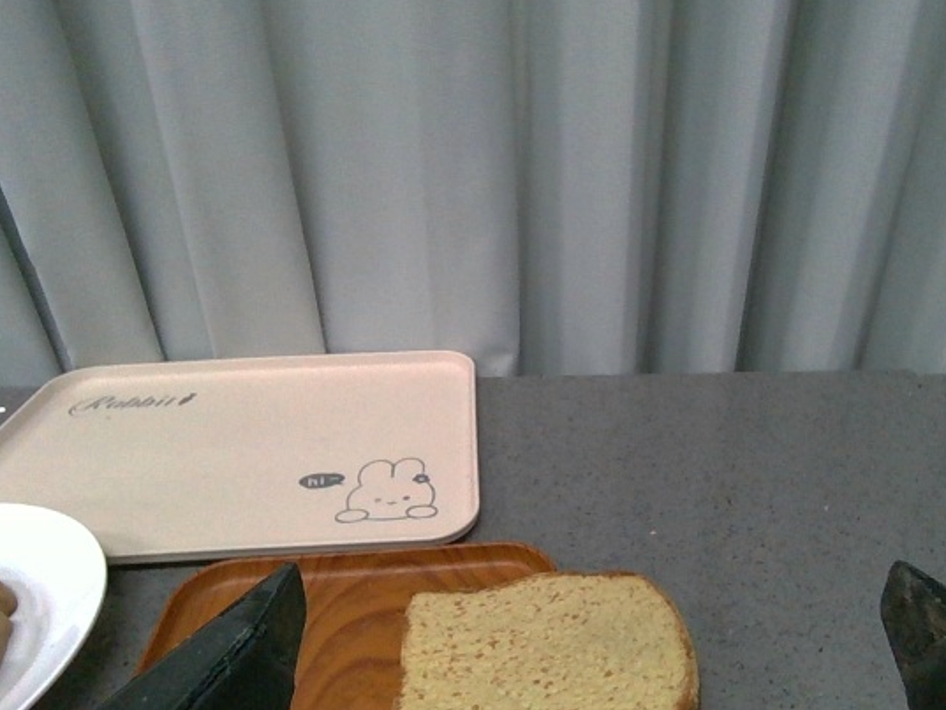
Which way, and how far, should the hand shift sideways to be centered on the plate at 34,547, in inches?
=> From here, 11.9 inches to the left.
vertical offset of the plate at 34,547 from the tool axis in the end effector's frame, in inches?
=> You'd move 8.1 inches down.
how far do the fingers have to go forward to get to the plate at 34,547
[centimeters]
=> Estimated 24.7 centimeters.
